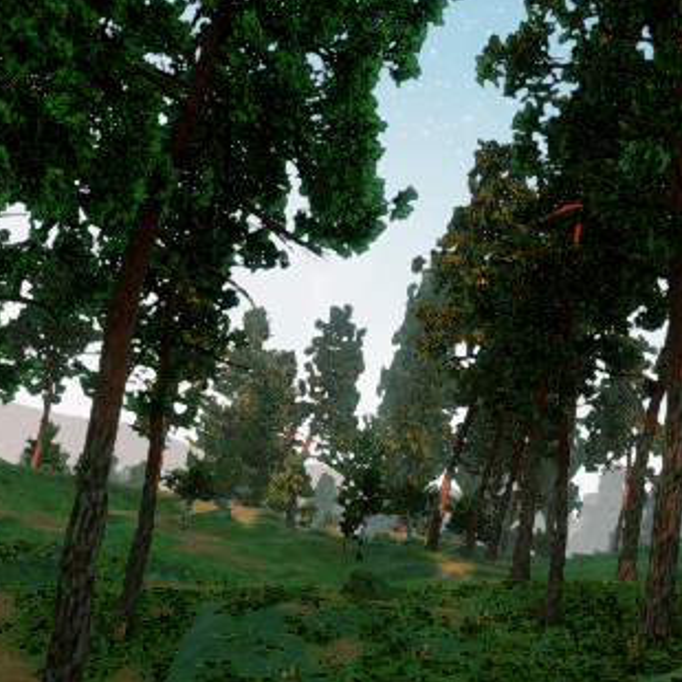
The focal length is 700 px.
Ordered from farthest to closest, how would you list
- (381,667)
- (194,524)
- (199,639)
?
(194,524)
(199,639)
(381,667)

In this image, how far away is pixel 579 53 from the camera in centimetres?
3261

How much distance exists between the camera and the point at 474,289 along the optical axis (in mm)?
55375

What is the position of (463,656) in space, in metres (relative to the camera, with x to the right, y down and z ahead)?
(4.34, 11.35, 23.43)

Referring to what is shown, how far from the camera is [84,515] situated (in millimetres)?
14961

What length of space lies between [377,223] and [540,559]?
54.2m

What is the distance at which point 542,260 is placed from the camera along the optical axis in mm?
29457

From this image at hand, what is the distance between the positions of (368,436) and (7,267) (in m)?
52.6

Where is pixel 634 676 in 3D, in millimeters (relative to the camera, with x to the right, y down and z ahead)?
(9268, 10572, 19776)

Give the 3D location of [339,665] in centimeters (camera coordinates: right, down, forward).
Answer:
(-8, 1058, 2166)

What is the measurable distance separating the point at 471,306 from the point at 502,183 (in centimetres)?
2837

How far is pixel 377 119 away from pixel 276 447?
2639 inches

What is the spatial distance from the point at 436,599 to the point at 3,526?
74.4 feet

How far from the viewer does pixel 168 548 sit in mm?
40115

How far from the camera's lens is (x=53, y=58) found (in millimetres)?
14776

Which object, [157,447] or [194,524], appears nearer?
[157,447]

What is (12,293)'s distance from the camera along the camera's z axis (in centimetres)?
1690

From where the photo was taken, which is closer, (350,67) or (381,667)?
(350,67)

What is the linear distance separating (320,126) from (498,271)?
15.4m

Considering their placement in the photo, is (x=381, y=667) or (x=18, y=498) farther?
(x=18, y=498)

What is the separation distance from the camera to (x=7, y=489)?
157 feet

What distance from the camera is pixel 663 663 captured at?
70.0 ft

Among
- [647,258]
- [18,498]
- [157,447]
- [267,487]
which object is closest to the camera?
[157,447]
